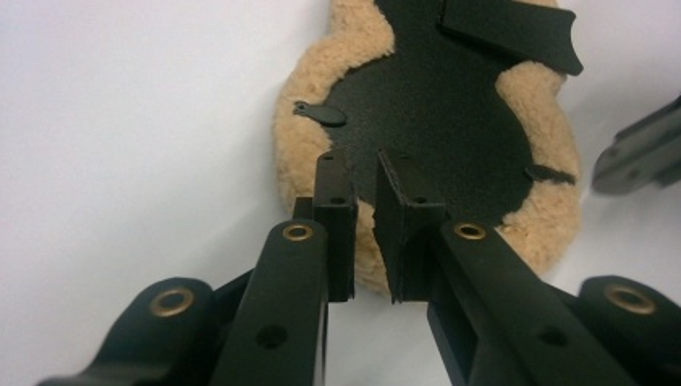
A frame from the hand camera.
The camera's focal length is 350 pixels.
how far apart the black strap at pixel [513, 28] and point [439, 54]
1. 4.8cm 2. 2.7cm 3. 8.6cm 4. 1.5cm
1.
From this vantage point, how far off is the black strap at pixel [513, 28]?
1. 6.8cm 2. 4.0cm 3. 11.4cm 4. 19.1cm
4.
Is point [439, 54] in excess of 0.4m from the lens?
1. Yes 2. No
2.
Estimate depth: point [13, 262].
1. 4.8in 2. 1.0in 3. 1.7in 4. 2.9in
1.
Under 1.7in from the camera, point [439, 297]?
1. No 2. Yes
1.
